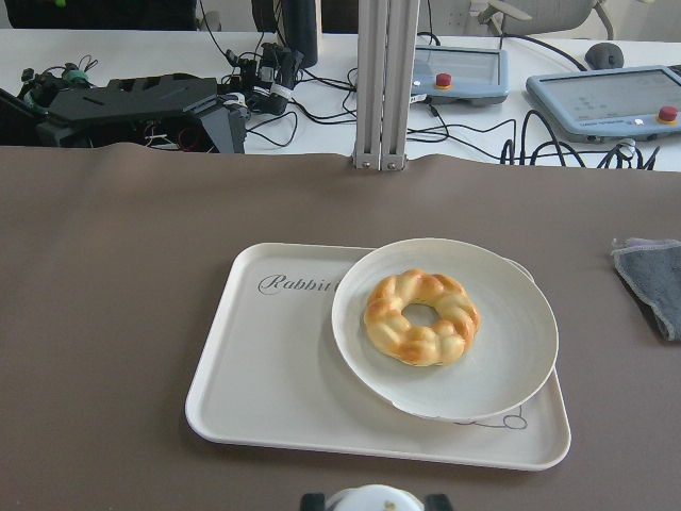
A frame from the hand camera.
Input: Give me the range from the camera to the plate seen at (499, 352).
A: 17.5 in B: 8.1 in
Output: A
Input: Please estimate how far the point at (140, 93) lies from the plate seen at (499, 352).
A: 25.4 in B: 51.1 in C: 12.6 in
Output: A
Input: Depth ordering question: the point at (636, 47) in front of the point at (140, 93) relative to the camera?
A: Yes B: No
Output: B
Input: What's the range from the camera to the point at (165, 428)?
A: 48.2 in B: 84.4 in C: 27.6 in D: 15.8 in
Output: D
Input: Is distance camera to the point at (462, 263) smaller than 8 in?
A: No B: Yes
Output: A
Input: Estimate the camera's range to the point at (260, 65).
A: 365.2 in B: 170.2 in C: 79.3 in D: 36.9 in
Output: D
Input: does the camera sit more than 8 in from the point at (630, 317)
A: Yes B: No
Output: A
